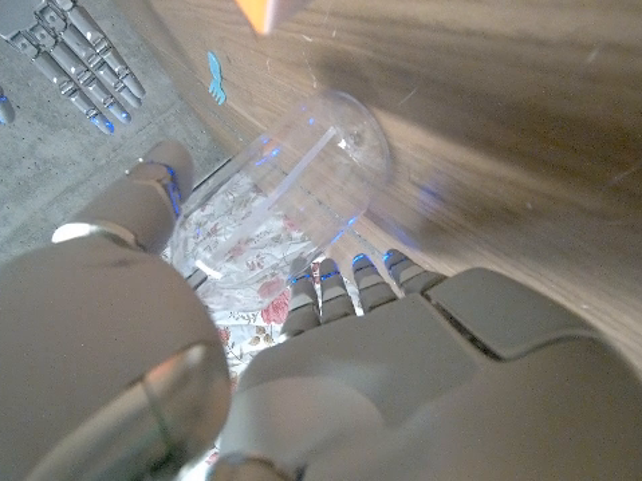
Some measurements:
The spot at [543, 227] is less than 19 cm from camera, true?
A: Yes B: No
A

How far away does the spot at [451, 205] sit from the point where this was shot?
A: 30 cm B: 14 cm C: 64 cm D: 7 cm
B

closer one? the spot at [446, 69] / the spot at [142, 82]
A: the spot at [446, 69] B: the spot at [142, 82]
A

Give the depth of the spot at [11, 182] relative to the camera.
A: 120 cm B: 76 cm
B

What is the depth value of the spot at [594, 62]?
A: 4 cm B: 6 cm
B

